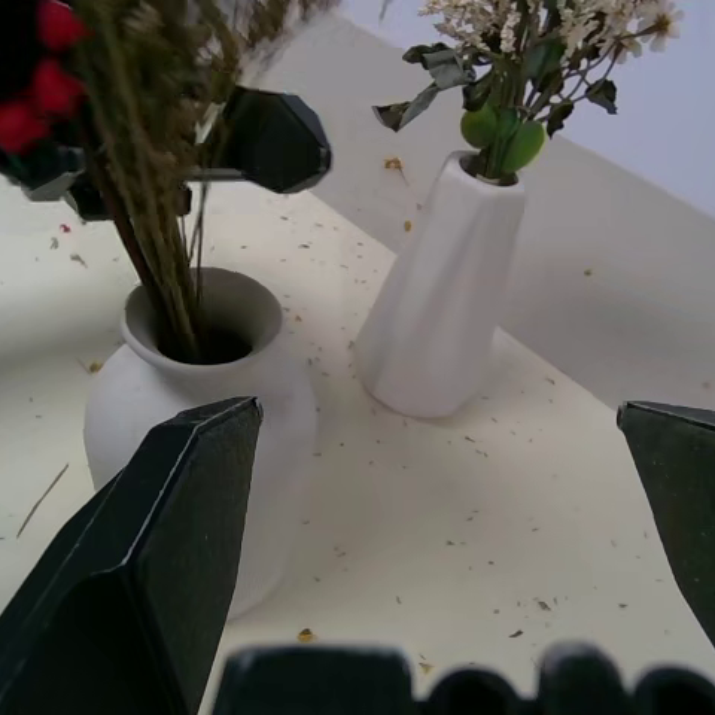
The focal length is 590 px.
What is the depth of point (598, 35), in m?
0.233
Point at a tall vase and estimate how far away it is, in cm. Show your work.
Position in the image: (423, 343)
Edge pixels: (395, 263), (498, 314)
Span in the image = √((498 − 395)² + (314 − 263)²) = 115 px
True span ≈ 5.9 cm
Depth = focal length × true span ÷ span in the image = 590 × 5.9 ÷ 115 = 30.3 cm
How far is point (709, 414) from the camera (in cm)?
8.6
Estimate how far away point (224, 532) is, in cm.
8.4
